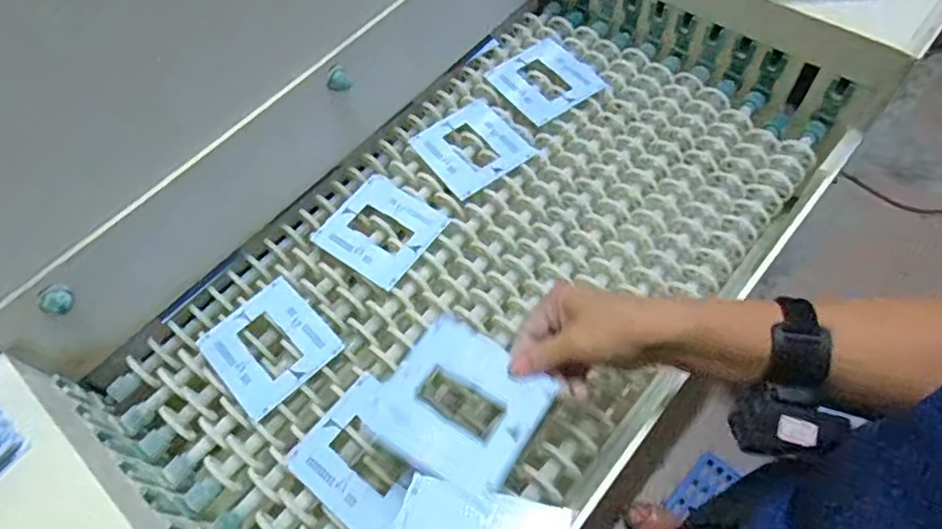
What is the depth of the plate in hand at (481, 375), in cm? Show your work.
Edge pixels: (394, 371), (521, 452)
Actual size ≈ 11.1 cm
Size in the image = √((521 − 394)² + (452 − 371)²) = 151 px
Focal length ≈ 590 px
Depth = focal length × actual size ÷ size in the image = 590 × 11.1 ÷ 151 = 43.4 cm
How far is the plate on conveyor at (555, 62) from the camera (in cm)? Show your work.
Edge pixels: (485, 75), (606, 85)
Actual size ≈ 14.5 cm
Size in the image = √((606 − 485)² + (85 − 75)²) = 121 px
Depth = focal length × actual size ÷ size in the image = 590 × 14.5 ÷ 121 = 70.7 cm
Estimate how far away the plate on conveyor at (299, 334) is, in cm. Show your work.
Edge pixels: (223, 384), (314, 310)
Actual size ≈ 11.0 cm
Size in the image = √((314 − 223)² + (384 − 310)²) = 117 px
Depth = focal length × actual size ÷ size in the image = 590 × 11.0 ÷ 117 = 55.5 cm
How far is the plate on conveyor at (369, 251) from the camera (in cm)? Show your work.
Edge pixels: (412, 195), (349, 267)
Actual size ≈ 9.9 cm
Size in the image = √((412 − 349)² + (267 − 195)²) = 96 px
Depth = focal length × actual size ÷ size in the image = 590 × 9.9 ÷ 96 = 60.8 cm
